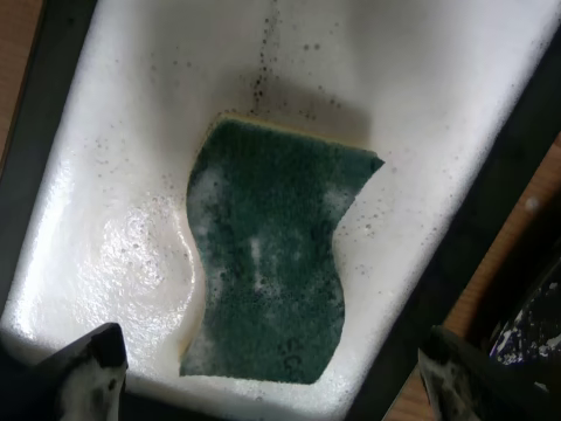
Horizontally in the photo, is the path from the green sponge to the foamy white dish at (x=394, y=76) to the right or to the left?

right

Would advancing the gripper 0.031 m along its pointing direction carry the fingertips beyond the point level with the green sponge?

no

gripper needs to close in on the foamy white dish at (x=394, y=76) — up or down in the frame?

up

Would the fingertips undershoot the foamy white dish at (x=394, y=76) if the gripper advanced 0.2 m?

no

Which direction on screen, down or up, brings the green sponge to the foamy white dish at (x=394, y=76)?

up

